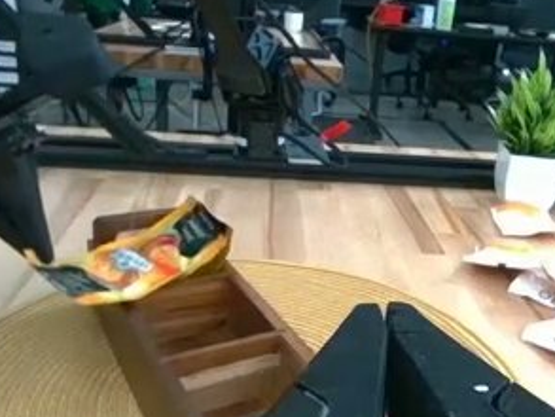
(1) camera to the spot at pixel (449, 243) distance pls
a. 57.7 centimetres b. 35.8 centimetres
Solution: a. 57.7 centimetres
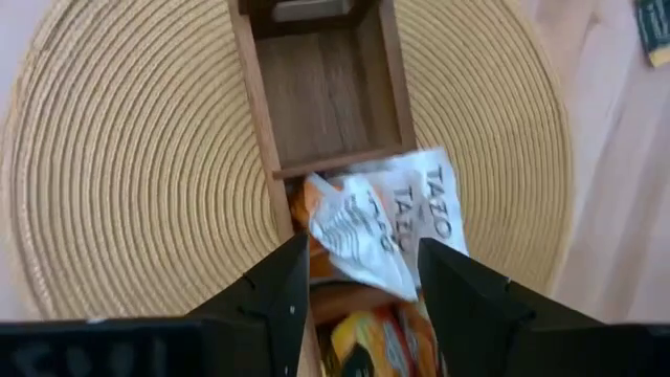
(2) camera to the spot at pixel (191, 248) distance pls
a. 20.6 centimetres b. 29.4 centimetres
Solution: a. 20.6 centimetres
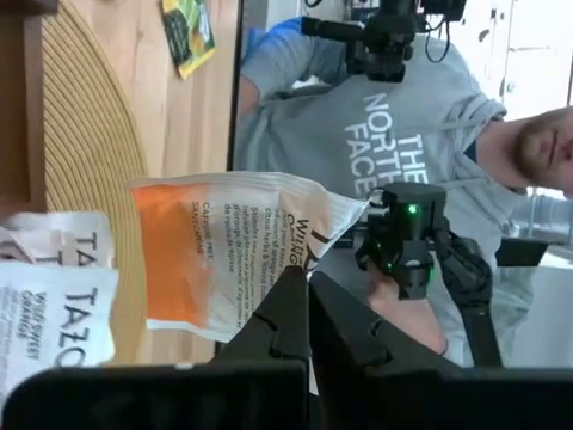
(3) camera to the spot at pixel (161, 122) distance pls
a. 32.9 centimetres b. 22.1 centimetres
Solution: a. 32.9 centimetres
